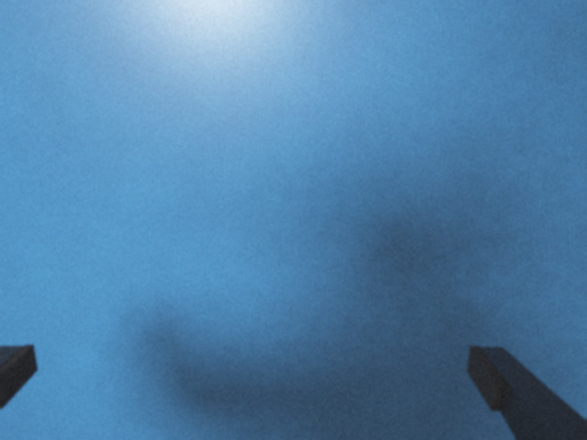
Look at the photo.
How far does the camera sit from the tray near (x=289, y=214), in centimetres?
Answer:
18.2 cm.
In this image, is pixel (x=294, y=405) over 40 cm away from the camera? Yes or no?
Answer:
No.
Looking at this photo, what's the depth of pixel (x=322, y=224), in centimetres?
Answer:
18.3 cm.
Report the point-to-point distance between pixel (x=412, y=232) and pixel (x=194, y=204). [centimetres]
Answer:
8.8 cm.
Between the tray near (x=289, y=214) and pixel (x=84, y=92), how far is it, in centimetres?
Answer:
8.9 cm.
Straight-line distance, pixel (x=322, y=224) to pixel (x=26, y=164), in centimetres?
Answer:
11.6 cm.
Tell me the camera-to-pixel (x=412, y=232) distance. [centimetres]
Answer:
18.5 cm.
